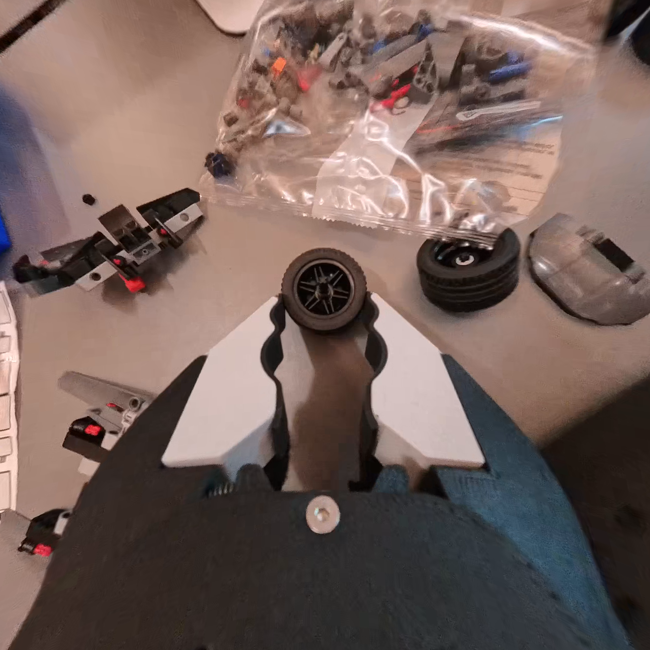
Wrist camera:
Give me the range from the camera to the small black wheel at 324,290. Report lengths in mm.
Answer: Approx. 139 millimetres.
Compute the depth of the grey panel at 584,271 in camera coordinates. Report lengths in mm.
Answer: Approx. 133 millimetres.
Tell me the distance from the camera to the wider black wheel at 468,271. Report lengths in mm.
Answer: Approx. 117 millimetres.
